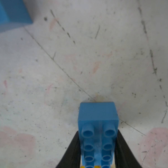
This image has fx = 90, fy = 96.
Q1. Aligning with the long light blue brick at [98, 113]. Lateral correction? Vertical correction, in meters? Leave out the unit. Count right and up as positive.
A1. 0.00, 0.03

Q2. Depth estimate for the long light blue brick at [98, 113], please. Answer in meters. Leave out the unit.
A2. 0.08

